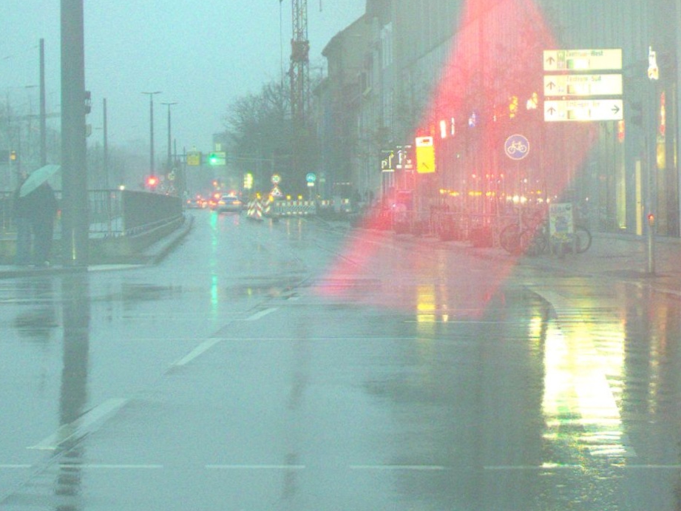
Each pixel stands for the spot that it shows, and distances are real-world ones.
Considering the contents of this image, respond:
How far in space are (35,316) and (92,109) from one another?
6759 mm

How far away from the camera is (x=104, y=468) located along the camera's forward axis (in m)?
12.9

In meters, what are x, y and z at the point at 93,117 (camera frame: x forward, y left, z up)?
(45.71, 4.46, 2.46)

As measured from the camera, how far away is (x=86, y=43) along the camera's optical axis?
4565cm

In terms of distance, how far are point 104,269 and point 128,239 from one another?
9177mm

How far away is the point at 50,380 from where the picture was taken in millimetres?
39769

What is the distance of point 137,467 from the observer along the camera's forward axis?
1292cm

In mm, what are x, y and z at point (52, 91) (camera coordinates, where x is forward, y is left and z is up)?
(39668, 4499, 2550)

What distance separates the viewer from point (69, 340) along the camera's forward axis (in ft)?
147

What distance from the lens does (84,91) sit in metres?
45.5

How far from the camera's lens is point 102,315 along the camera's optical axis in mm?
45407

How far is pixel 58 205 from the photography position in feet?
146

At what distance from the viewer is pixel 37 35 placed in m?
39.7

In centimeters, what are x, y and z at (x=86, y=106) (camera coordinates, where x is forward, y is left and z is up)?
(4558, 458, 265)

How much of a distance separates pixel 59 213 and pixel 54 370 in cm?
543

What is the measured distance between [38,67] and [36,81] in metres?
0.22
